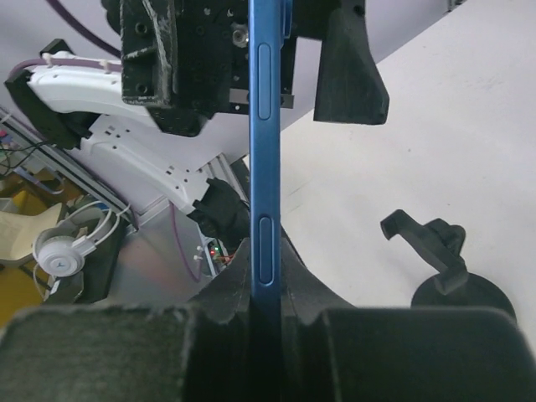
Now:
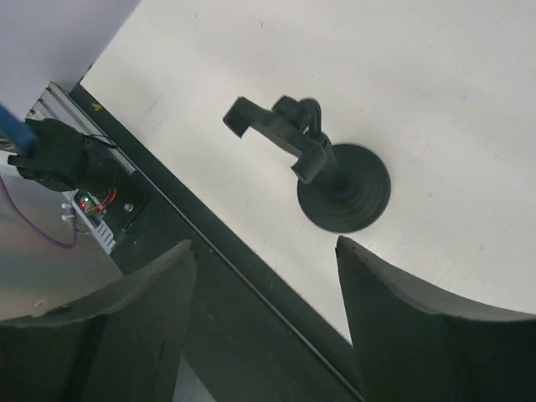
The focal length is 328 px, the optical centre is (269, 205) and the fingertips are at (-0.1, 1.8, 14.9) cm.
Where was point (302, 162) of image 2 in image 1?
[446, 275]
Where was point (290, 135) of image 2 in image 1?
[440, 250]
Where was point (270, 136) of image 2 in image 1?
[417, 246]
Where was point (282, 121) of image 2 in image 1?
[435, 238]
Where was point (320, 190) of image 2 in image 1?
[441, 303]
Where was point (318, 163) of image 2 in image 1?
[461, 280]
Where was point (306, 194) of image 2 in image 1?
[425, 304]
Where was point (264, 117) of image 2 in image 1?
[419, 230]
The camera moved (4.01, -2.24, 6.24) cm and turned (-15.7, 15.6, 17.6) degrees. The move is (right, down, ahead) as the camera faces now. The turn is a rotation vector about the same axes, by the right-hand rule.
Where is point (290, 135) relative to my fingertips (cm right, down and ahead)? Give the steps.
Same point in image 1: (440, 250)
Lens distortion: small
Corrected for the turn = (440, 250) rotated by (15.7, -15.6, -17.6) degrees = (333, 124)
Shift in x = 333 - 290 = 43 px
Pixels from centre = 333 - 269 = 64 px
Depth = (focal length × move right - pixels from centre × move ahead) / shift = (328 × 4.01 - 64 × 6.24) / 43 = (1315.28 - 399.36) / 43 = 915.92 / 43 = 21.3 cm
Right of the camera = (x - centre x) × depth / focal length = (290 - 269) × 21.3 / 328 = 1.4 cm
Down from the camera = (y - centre y) × depth / focal length = (135 - 205) × 21.3 / 328 = -4.5 cm
Offset = (right, down, depth) - fingertips = (1.4, -4.5, 21.3) - (-0.1, 1.8, 14.9) = (1.5, -6.3, 6.4) cm
Between the fingers? no
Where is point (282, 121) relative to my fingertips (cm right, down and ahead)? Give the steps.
Same point in image 1: (435, 238)
Lens distortion: small
Corrected for the turn = (435, 238) rotated by (15.7, -15.6, -17.6) degrees = (327, 114)
Shift in x = 327 - 282 = 45 px
Pixels from centre = 327 - 269 = 58 px
Depth = (focal length × move right - pixels from centre × move ahead) / shift = (328 × 4.01 - 58 × 6.24) / 45 = (1315.28 - 361.92) / 45 = 953.36 / 45 = 21.2 cm
Right of the camera = (x - centre x) × depth / focal length = (282 - 269) × 21.2 / 328 = 0.8 cm
Down from the camera = (y - centre y) × depth / focal length = (121 - 205) × 21.2 / 328 = -5.4 cm
Offset = (right, down, depth) - fingertips = (0.8, -5.4, 21.2) - (-0.1, 1.8, 14.9) = (0.9, -7.2, 6.3) cm
Between the fingers? no
